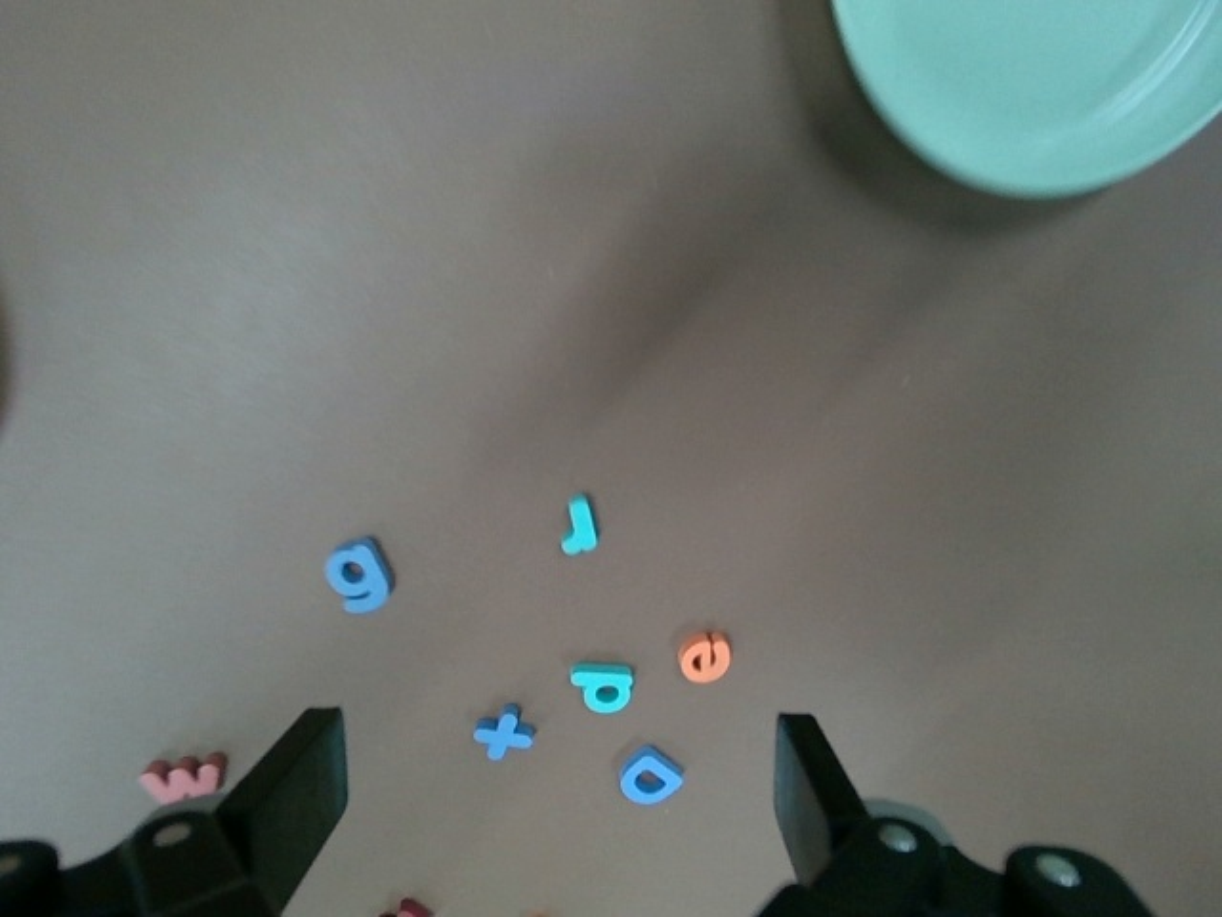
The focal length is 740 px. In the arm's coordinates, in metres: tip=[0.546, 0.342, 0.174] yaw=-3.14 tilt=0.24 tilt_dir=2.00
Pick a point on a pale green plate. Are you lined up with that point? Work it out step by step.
Pale green plate: at (1024, 96)
Where the gripper would land: (546, 463)
Gap right in the image ≈ 0.198 m
Gap up in the image ≈ 0.152 m
Image right, in the arm's axes = (cos(yaw), sin(yaw)) = (cos(-3.14), sin(-3.14)) = (-1.000, -0.002)
Image up, in the arm's axes = (-sin(yaw), cos(yaw)) = (0.002, -1.000)
Move = gap right * image right + gap up * image up = 0.198 * (-1.000, -0.002) + 0.152 * (0.002, -1.000) = (-0.198, -0.152) m
Target = tip + move = (0.546, 0.342) + (-0.198, -0.152) = (0.348, 0.190) m
Length of the move = sqrt((-0.198)^2 + (-0.152)^2) = 0.250 m
Lined up (within 0.02 m)? 0.250 >= 0.02, so no
